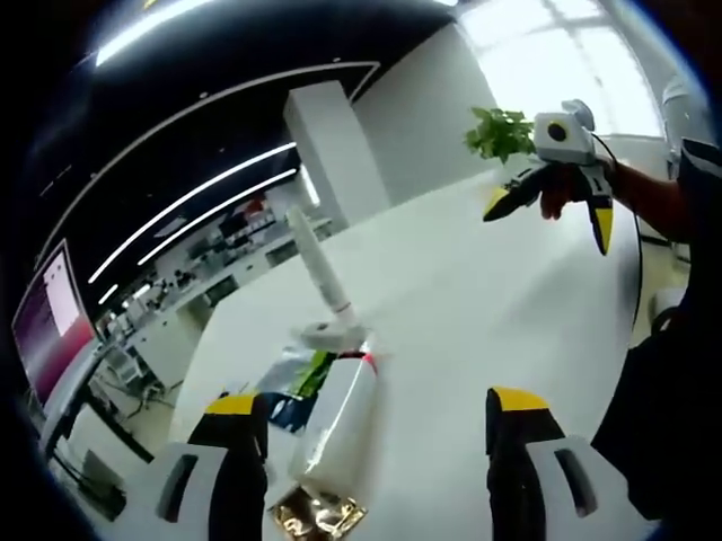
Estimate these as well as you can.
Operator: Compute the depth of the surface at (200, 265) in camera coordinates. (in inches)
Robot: About 181.7 in.
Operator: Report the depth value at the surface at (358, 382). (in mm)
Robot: About 192 mm.
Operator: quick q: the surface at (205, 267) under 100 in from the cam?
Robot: No.
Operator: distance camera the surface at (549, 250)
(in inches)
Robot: About 11.8 in.
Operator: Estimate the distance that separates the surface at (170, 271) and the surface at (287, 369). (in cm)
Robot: About 635.9 cm.
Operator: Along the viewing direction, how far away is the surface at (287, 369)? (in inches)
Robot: About 11.6 in.
